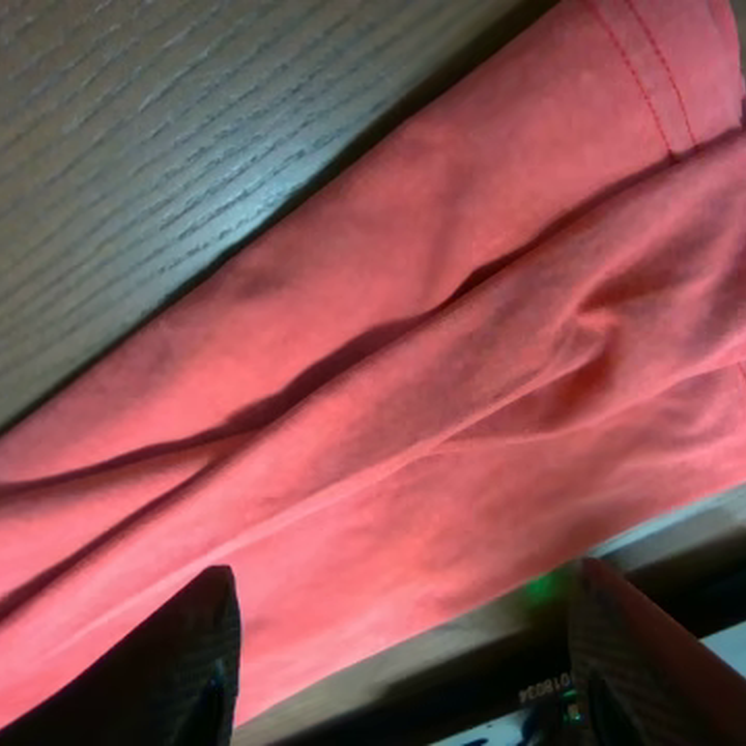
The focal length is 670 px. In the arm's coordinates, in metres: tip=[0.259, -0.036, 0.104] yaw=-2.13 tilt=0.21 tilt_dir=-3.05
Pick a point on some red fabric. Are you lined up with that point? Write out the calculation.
Red fabric: pixel (492, 359)
Going straight down, the gripper lands at: (351, 280)
Gap right in the picture ≈ 0.038 m
Gap up in the picture ≈ -0.021 m
Picture right, in the arm's axes = (cos(yaw), sin(yaw)) = (cos(-2.13), sin(-2.13)) = (-0.531, -0.848)
Picture up, in the arm's axes = (-sin(yaw), cos(yaw)) = (0.848, -0.531)
Move = gap right × picture right + gap up × picture up = 0.038 × (-0.531, -0.848) + (-0.021) × (0.848, -0.531) = (-0.038, -0.021) m
Target = tip + move = (0.259, -0.036) + (-0.038, -0.021) = (0.221, -0.057) m
Length of the move = √((-0.038)² + (-0.021)²) = 0.043 m
Lined up (within 0.02 m)? 0.043 ≥ 0.02, so no
